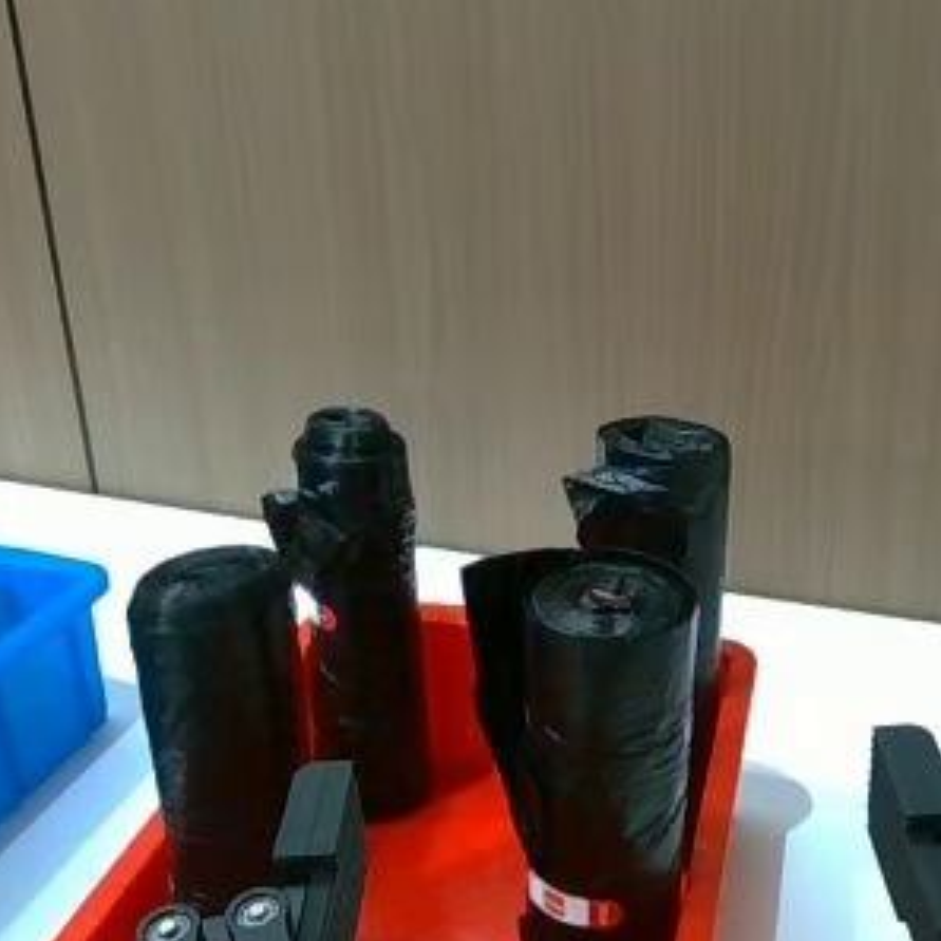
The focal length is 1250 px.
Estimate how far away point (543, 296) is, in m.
0.629
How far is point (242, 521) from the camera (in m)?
0.737
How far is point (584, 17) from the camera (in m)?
0.572
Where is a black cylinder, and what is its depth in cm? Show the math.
Pixel: (207, 613)
Edges: (149, 737), (297, 723)
Size in pixels = sqrt((297 - 149)^2 + (737 - 723)^2) = 149 px
Real size: about 4.0 cm
Distance = focal length * real size / size in pixels = 1250 * 4.0 / 149 = 33.6 cm
